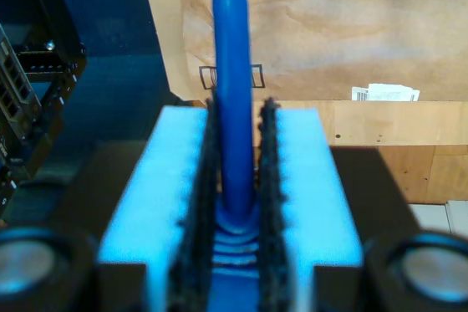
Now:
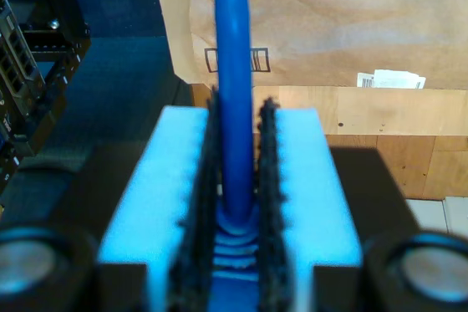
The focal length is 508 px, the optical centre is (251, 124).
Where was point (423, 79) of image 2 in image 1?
[417, 91]
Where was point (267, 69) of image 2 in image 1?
[262, 85]
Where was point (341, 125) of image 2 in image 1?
[338, 136]
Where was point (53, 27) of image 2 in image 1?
[49, 48]
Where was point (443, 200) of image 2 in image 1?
[446, 204]
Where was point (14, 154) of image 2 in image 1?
[11, 177]
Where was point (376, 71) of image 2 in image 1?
[370, 85]
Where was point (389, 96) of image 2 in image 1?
[385, 107]
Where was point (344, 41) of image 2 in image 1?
[338, 56]
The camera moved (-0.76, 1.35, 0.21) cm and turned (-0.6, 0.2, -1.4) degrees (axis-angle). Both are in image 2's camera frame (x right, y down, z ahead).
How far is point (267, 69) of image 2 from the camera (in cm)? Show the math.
In image 1: (262, 85)
Lens distortion: small
Corrected for the turn = (262, 85) rotated by (0.6, -0.2, 1.4) degrees = (261, 80)
Parallax in y = 80 - 69 = 11 px
Pixels from centre = 80 - 124 = -44 px
Depth = (focal length · move down - pixels from centre · move ahead) / parallax = (508 · 1.35 - (-44) · 0.21) / 11 = (685.8 - (-9.24)) / 11 = 695.04 / 11 = 63.2 cm
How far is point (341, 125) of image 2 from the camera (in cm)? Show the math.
In image 1: (338, 136)
Lens distortion: small
Corrected for the turn = (338, 136) rotated by (0.6, -0.2, 1.4) degrees = (336, 133)
Parallax in y = 133 - 125 = 8 px, too small to triangulate
Depth ≈ 81.0 cm
